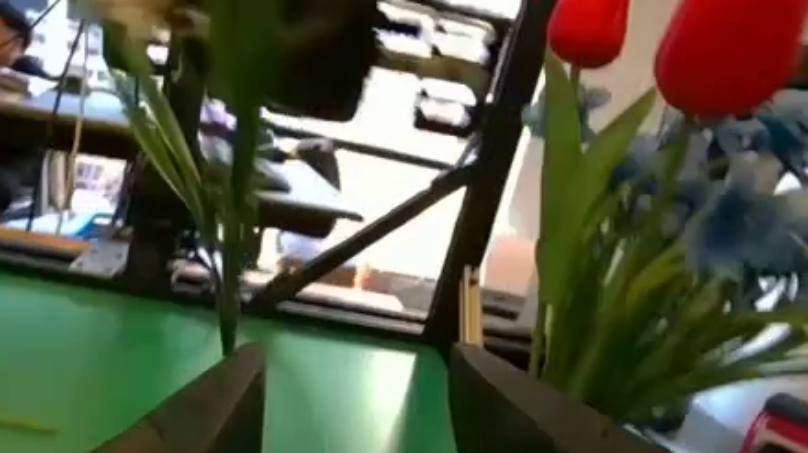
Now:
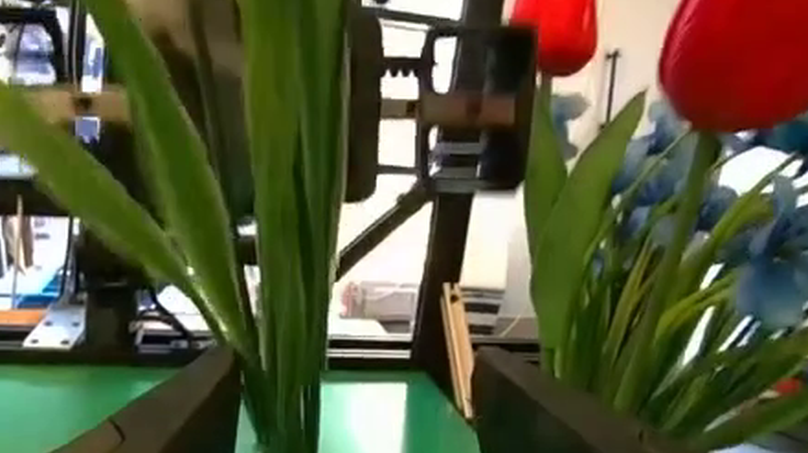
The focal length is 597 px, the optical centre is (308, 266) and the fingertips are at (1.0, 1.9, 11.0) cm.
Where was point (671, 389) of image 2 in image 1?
[649, 343]
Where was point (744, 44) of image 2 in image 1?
[718, 47]
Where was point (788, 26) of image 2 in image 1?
[752, 35]
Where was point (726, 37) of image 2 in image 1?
[704, 40]
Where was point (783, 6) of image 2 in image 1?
[749, 19]
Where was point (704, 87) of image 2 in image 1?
[687, 80]
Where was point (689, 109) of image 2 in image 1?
[672, 98]
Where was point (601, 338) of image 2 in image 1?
[593, 306]
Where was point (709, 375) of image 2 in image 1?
[681, 333]
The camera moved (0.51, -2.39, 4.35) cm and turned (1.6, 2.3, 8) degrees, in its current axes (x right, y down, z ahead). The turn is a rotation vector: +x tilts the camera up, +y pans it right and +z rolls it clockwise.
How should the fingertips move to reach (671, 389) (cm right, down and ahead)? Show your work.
Same point in image 1: (649, 343)
Lens distortion: small
Without the rotation = (649, 343) rotated by (-1.6, -2.3, -8) degrees = (627, 312)
Disparity in y = 312 - 389 = -77 px
Pixels from centre = 312 - 266 = 46 px
Depth = (focal length * move down - pixels from centre * move ahead) / disparity = (597 * (-2.39) - 46 * 4.35) / (-77) = (-1426.83 - 200.1) / (-77) = -1626.93 / (-77) = 21.1 cm
Right of the camera = (x - centre x) * depth / focal length = (671 - 308) * 21.1 / 597 = 12.8 cm
Down from the camera = (y - centre y) * depth / focal length = (389 - 266) * 21.1 / 597 = 4.3 cm
From the fingertips = (right, down, depth) - fingertips = (12.8, 4.3, 21.1) - (1.0, 1.9, 11.0) = (11.8, 2.4, 10.1) cm
If I closed now, would that point be between the fingertips? no
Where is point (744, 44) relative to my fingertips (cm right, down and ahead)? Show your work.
Same point in image 1: (718, 47)
Lens distortion: small
Without the rotation = (718, 47) rotated by (-1.6, -2.3, -8) degrees = (648, 20)
Disparity in x = 648 - 744 = -96 px
Pixels from centre = 648 - 308 = 340 px
Depth = (focal length * move right - pixels from centre * move ahead) / disparity = (597 * 0.51 - 340 * 4.35) / (-96) = (304.47 - 1479) / (-96) = -1174.53 / (-96) = 12.2 cm
Right of the camera = (x - centre x) * depth / focal length = (744 - 308) * 12.2 / 597 = 8.9 cm
Down from the camera = (y - centre y) * depth / focal length = (44 - 266) * 12.2 / 597 = -4.5 cm
From the fingertips = (right, down, depth) - fingertips = (8.9, -4.5, 12.2) - (1.0, 1.9, 11.0) = (7.9, -6.4, 1.2) cm
If I closed now, would that point be between the fingertips? no
